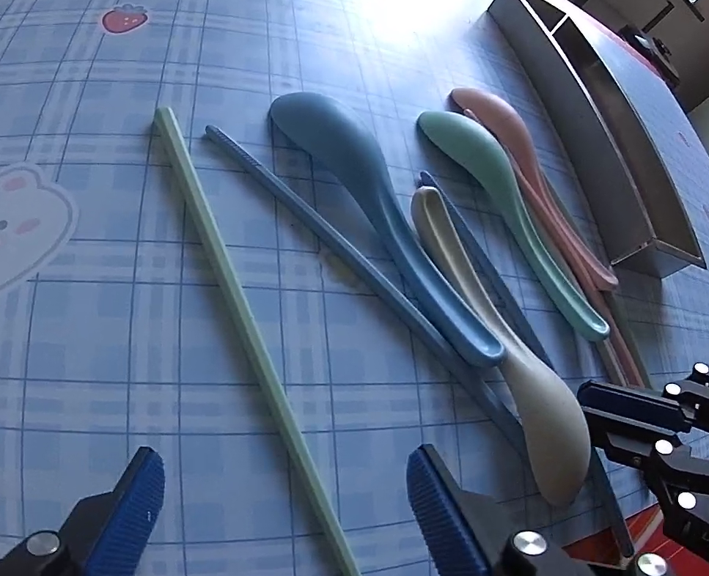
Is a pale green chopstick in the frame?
Yep.

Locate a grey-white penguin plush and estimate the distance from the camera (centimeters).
This photo doesn't show any grey-white penguin plush.

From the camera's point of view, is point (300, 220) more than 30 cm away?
Nope.

